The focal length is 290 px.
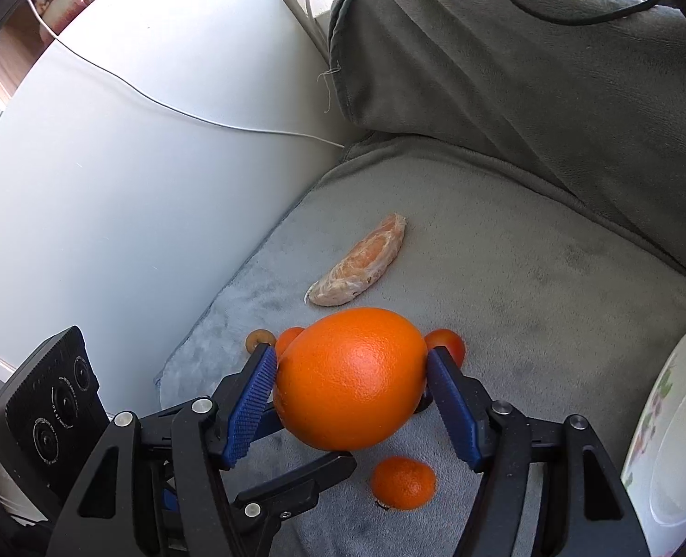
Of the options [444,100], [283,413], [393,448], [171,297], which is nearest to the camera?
[283,413]

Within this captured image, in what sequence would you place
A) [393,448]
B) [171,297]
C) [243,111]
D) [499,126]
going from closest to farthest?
[393,448], [499,126], [243,111], [171,297]

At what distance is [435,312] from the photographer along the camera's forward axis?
196 millimetres

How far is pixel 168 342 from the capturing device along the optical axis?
0.33 m

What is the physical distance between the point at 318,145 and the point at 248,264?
0.18m

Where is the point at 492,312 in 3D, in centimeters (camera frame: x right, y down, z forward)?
(10.1, 2.3, 17.4)

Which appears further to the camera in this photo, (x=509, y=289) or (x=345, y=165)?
(x=345, y=165)

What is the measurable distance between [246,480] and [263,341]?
0.421ft

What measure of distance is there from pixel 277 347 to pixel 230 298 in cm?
14.2

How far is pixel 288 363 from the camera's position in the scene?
0.11 m

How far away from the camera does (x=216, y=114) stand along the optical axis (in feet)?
0.82

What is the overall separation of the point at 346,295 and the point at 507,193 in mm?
167

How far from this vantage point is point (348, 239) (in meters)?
0.28

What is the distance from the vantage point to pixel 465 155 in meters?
0.25

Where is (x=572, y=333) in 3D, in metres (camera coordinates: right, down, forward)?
(0.147, 0.035, 0.137)

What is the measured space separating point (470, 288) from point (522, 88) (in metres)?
0.15

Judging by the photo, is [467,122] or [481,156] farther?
[481,156]

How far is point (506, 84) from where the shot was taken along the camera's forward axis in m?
0.14

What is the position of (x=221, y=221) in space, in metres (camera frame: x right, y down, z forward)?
(-0.145, -0.068, 0.315)

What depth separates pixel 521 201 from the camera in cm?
20.1

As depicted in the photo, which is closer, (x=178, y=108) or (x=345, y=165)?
(x=178, y=108)

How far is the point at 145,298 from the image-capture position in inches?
11.41

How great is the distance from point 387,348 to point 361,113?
271 millimetres
